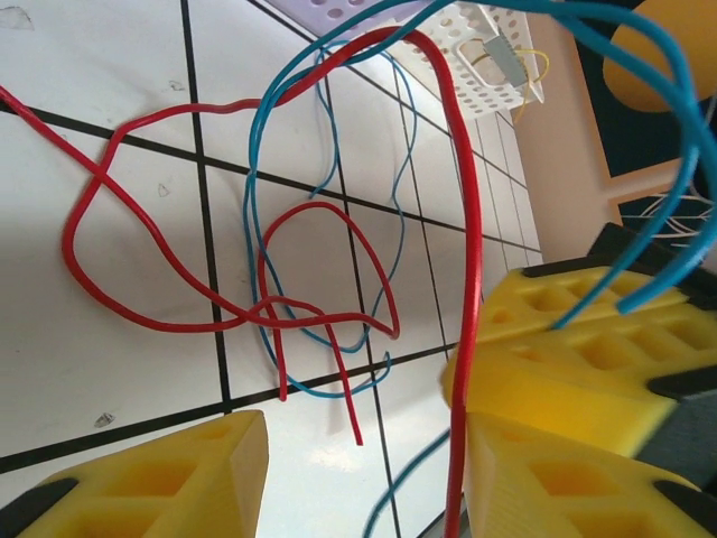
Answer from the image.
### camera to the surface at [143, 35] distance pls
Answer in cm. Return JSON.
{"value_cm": 17.3}

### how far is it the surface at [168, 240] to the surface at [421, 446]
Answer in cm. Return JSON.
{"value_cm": 19.8}

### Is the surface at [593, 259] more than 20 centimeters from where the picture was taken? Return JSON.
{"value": false}

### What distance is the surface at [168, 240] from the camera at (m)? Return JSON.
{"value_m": 0.163}

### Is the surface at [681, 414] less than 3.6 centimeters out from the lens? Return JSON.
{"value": false}

